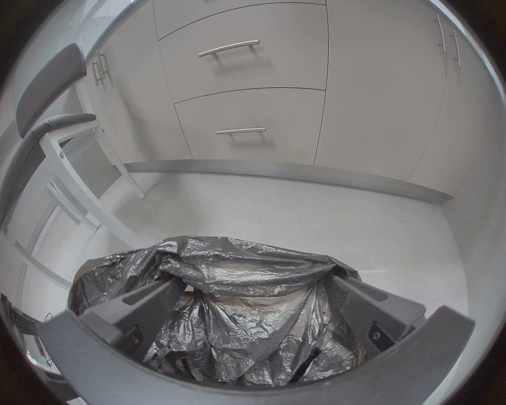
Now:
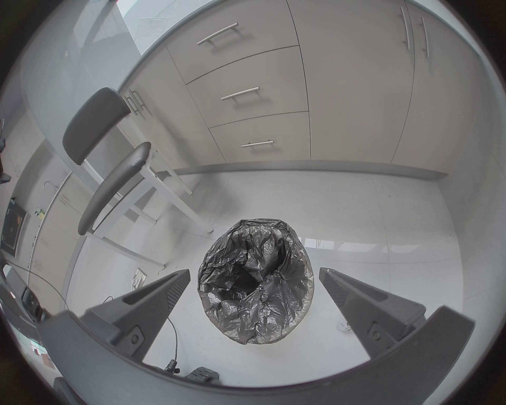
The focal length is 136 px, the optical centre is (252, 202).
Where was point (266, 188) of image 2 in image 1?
[245, 201]
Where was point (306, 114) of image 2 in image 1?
[321, 93]
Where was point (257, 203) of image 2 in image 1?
[229, 221]
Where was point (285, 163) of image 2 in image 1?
[275, 167]
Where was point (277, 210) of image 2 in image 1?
[260, 234]
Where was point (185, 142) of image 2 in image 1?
[143, 124]
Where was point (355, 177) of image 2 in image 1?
[363, 195]
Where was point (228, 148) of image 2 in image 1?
[197, 135]
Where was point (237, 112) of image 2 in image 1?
[218, 79]
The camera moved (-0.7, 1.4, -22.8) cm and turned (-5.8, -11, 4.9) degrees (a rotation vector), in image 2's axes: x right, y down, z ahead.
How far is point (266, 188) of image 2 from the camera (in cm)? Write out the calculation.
Match in image 1: (245, 201)
Lens distortion: small
Without the rotation = (245, 201) rotated by (5.8, 11, -4.9) degrees = (271, 187)
Shift in x = 271 - 266 = 5 px, too small to triangulate
Depth by eye ≈ 70.7 cm
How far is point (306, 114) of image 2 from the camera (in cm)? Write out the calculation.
Match in image 1: (321, 93)
Lens distortion: too large to triangulate
Depth by eye ≈ 42.1 cm
